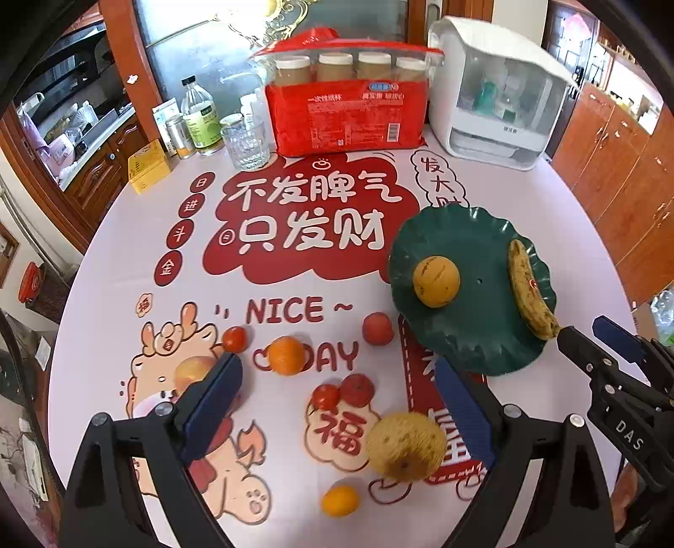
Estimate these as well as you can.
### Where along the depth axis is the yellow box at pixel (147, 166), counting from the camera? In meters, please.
0.417 m

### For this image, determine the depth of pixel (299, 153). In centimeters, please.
42.7 cm

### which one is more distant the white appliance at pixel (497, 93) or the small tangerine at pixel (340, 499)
the white appliance

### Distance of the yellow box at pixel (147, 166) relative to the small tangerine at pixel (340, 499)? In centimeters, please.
66.5 cm

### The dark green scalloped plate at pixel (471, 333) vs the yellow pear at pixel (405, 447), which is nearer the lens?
the yellow pear

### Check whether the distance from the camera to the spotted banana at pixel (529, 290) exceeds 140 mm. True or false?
true

